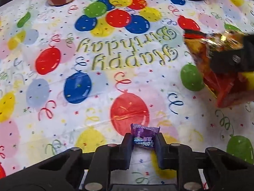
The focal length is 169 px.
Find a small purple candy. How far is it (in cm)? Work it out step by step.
Location: (145, 135)
Endpoints: (141, 147), (145, 126)
Apparent size = sqrt((145 - 141)^2 + (147 - 126)^2) = 21 px
Physical size: about 2.0 cm
Distance from the camera = focal length * physical size / apparent size = 169 * 2.0 / 21 = 16.1 cm
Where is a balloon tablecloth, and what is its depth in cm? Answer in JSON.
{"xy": [59, 109], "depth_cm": 18.6}
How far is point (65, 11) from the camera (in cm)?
27.4
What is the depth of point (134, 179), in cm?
15.8
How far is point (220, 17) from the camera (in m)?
0.29
